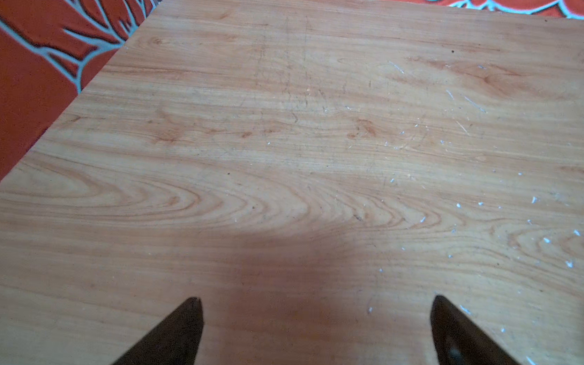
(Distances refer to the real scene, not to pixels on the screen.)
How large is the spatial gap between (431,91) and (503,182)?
112mm

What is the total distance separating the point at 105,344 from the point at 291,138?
181mm

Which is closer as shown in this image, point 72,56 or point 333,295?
point 333,295

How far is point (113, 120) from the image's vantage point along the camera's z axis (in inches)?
9.48

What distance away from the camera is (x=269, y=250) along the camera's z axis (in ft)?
0.561

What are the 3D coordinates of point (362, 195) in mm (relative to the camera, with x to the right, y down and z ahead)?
(58, 9, 186)

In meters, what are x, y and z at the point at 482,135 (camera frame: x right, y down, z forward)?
(0.183, -0.042, 0.208)

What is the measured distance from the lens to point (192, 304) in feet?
0.308

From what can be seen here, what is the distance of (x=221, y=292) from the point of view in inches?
6.31

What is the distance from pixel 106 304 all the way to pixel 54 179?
0.117 metres

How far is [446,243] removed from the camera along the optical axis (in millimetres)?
164

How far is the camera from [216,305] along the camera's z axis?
0.157m

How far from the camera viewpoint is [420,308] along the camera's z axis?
14.6 cm

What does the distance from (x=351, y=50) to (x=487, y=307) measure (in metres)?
0.271

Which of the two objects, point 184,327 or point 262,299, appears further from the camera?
point 262,299

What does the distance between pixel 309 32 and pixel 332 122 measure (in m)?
0.150

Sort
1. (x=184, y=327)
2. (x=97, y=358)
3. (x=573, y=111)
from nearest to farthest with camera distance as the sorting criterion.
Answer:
(x=184, y=327), (x=97, y=358), (x=573, y=111)

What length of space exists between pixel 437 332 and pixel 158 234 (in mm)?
181

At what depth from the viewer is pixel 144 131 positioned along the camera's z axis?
232 millimetres

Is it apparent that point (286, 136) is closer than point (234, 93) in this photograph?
Yes

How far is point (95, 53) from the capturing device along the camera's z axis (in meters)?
0.335

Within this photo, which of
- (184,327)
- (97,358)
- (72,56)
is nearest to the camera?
(184,327)

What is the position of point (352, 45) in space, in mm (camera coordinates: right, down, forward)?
(77, -161, 284)
